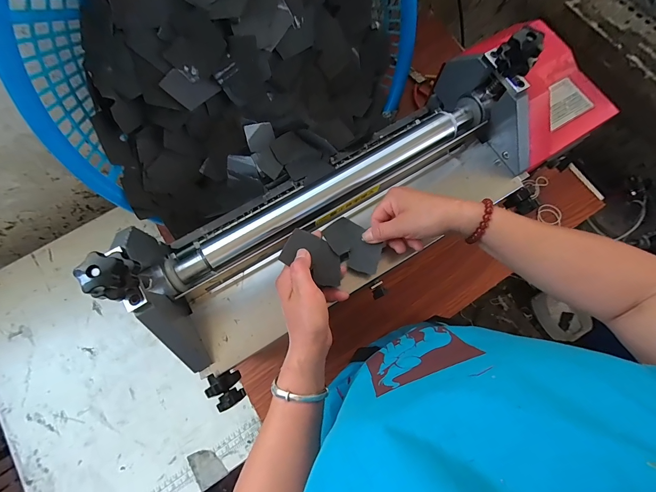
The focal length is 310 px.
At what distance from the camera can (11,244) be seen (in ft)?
2.177

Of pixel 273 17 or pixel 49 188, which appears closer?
pixel 273 17

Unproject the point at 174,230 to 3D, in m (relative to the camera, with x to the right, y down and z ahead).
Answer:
(-0.244, -0.025, 0.498)

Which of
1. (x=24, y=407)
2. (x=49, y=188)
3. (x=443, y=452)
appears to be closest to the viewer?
(x=443, y=452)

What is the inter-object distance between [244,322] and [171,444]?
316 mm

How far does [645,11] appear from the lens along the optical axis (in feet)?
2.258

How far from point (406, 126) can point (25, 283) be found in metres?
0.757

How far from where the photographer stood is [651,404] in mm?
179

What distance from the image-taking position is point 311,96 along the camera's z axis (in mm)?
563

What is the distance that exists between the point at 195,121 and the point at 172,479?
1.922 feet

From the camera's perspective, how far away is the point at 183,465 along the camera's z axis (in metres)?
0.528

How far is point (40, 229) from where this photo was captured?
680mm

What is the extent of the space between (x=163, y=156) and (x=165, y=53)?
0.146 metres

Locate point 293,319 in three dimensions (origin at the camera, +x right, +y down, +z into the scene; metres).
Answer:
(-0.036, 0.077, 0.326)

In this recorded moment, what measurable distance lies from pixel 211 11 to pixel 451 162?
0.385 metres

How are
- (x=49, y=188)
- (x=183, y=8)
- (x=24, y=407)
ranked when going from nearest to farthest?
(x=183, y=8), (x=24, y=407), (x=49, y=188)

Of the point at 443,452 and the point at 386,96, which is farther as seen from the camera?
the point at 386,96

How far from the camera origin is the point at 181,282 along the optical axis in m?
0.382

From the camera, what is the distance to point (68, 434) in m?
0.538

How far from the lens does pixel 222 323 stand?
404 mm

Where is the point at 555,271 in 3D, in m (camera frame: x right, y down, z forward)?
(0.239, 0.027, 0.330)

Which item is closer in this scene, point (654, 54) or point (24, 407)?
point (24, 407)

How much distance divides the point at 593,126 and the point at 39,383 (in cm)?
106.6
